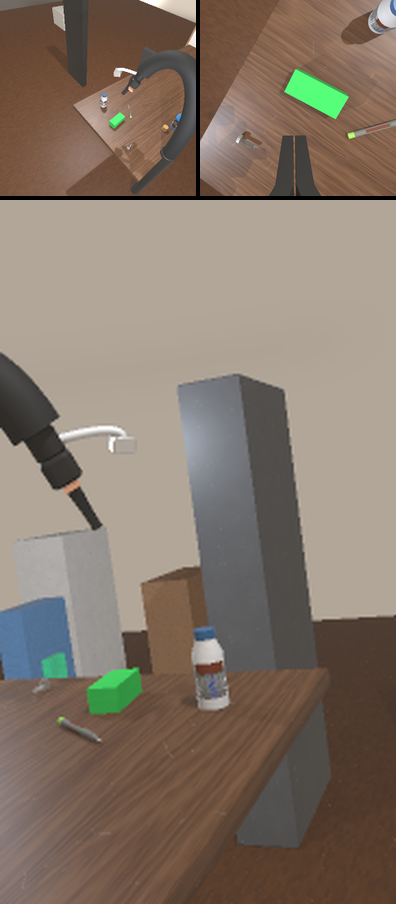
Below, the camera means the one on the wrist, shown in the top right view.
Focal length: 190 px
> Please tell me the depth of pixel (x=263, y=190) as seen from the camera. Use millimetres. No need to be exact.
It's about 431 millimeters away.
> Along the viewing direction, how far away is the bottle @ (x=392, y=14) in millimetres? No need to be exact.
Looks like 245 millimeters.
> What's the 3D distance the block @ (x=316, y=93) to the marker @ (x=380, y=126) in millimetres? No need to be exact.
Estimated: 136 millimeters.
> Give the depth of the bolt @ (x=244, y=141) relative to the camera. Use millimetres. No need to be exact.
I'd say 401 millimeters.
